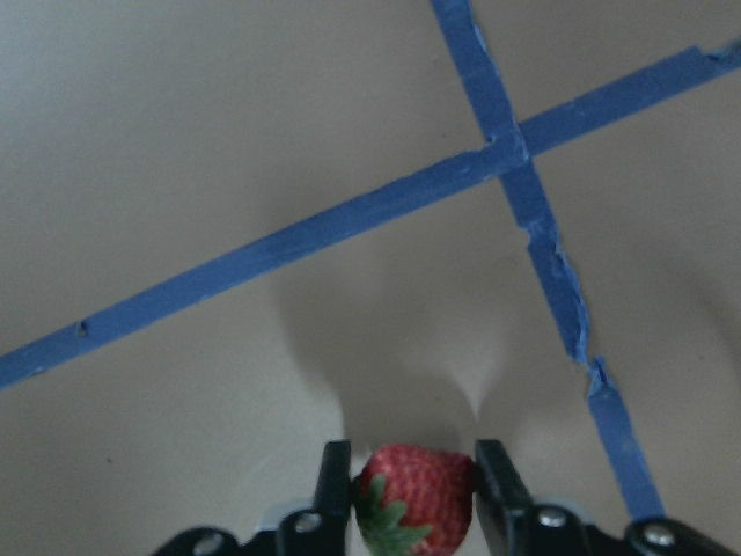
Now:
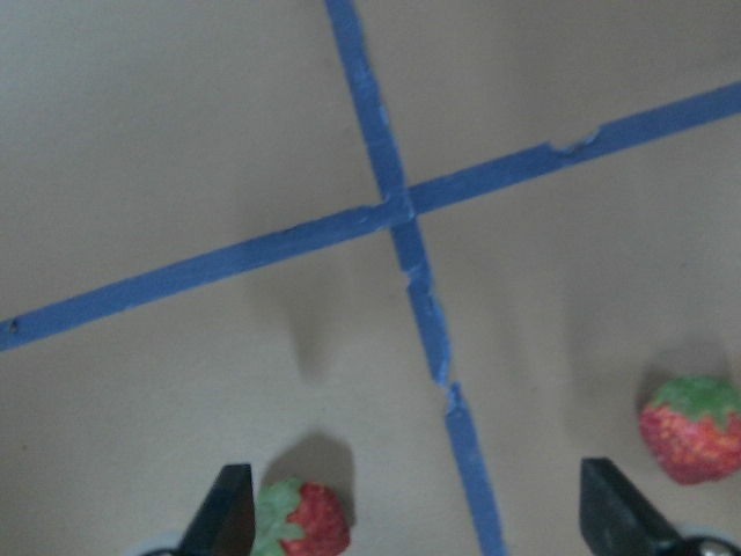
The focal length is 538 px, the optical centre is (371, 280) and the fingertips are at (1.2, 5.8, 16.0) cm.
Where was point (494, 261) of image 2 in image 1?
[638, 202]
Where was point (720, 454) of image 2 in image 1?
out of view
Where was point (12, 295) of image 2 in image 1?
[77, 295]
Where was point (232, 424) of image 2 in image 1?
[333, 422]
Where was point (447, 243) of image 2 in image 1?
[574, 187]
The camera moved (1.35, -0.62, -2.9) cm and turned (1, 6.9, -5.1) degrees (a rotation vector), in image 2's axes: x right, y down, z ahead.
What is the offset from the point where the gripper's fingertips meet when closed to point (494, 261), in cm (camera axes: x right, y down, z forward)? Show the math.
In image 1: (638, 202)
Lens distortion: small
Without the rotation = (638, 202) rotated by (-1, -6.9, 5.1) degrees = (566, 235)
Disparity in x = 566 - 494 = 72 px
Pixels from centre = 566 - 371 = 195 px
Depth = (focal length · move right - pixels from centre · move ahead) / disparity = (538 · 1.35 - 195 · (-2.9)) / 72 = (726.3 - (-565.5)) / 72 = 1291.8 / 72 = 17.9 cm
Right of the camera = (x - centre x) · depth / focal length = (494 - 371) · 17.9 / 538 = 4.1 cm
Down from the camera = (y - centre y) · depth / focal length = (261 - 280) · 17.9 / 538 = -0.6 cm
Offset = (right, down, depth) - fingertips = (4.1, -0.6, 17.9) - (1.2, 5.8, 16.0) = (2.9, -6.4, 1.9) cm
Between the fingers? no
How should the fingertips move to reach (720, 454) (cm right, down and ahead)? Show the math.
In image 1: out of view, so can't triangulate
Depth by eye ≈ 16.2 cm
Right of the camera = (x - centre x) · depth / focal length = (720 - 371) · 16.2 / 538 = 10.5 cm
Down from the camera = (y - centre y) · depth / focal length = (454 - 280) · 16.2 / 538 = 5.2 cm
Offset = (right, down, depth) - fingertips = (10.5, 5.2, 16.2) - (1.2, 5.8, 16.0) = (9.3, -0.6, 0.2) cm
Between the fingers? no
